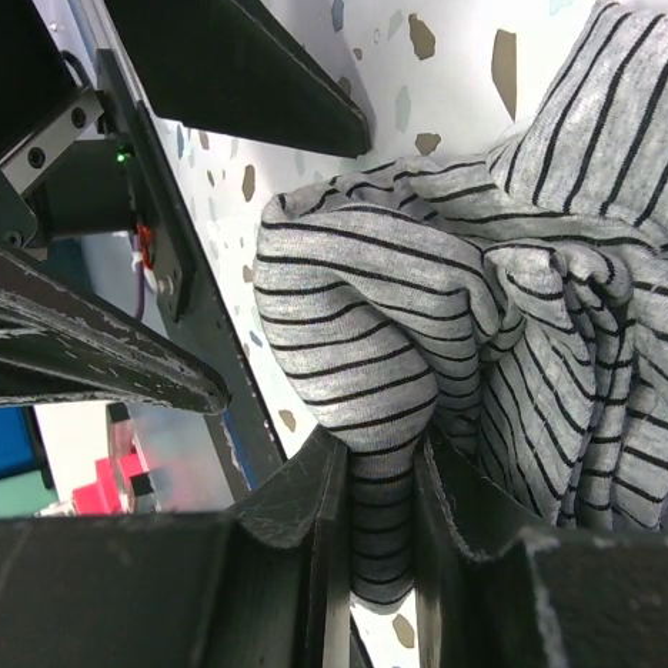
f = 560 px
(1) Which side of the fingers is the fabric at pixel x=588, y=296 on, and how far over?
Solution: right 0.034 m
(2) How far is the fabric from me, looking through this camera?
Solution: about 0.091 m
